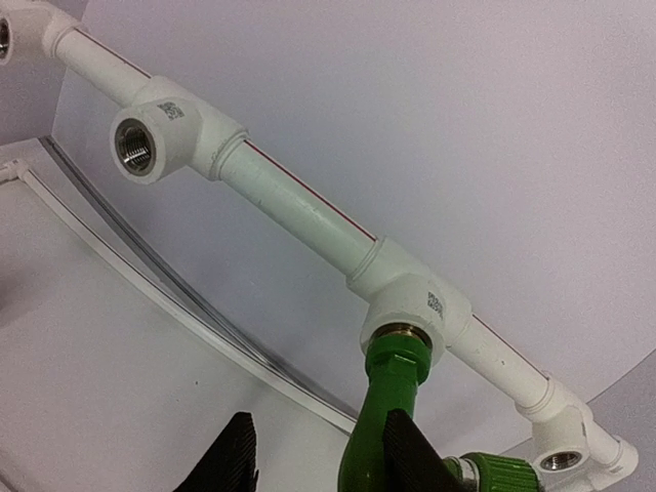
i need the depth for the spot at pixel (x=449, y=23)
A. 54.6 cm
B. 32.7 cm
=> B. 32.7 cm
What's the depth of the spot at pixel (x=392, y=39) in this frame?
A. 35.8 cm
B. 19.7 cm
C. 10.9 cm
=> A. 35.8 cm
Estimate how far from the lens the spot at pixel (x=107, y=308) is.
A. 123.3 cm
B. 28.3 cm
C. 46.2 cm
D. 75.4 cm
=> C. 46.2 cm
